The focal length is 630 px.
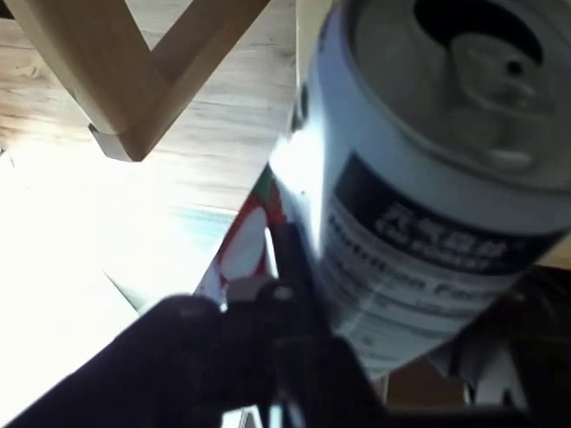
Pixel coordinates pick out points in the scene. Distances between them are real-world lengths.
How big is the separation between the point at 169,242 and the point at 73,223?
37.9cm

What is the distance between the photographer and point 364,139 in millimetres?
99

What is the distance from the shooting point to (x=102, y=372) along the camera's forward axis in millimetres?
101

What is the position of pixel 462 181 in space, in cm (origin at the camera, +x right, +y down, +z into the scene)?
(2.6, -0.5, 9.5)

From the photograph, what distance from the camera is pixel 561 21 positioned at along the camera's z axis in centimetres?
11.4

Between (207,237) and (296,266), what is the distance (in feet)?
6.733

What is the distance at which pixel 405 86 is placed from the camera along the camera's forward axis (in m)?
0.099

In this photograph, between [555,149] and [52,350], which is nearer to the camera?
[555,149]

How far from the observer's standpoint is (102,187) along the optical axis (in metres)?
2.102

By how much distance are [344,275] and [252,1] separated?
440 millimetres

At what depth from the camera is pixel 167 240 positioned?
7.383 feet

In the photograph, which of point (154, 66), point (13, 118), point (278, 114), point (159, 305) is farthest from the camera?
point (13, 118)

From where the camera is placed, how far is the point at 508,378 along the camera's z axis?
0.100m

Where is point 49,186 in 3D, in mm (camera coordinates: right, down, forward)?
(-833, -97, 2176)

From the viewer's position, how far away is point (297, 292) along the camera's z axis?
0.128 meters

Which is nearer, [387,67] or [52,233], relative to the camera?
[387,67]

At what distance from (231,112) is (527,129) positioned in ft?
5.400

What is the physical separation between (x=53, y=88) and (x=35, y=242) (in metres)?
0.727

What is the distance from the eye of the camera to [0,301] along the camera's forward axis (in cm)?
214.1

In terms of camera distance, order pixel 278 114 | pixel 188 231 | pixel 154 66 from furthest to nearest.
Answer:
pixel 188 231 > pixel 278 114 > pixel 154 66

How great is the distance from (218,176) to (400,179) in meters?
1.844

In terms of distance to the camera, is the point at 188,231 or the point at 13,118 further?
the point at 188,231

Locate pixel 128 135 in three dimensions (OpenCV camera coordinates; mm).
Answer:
(-99, -50, 392)
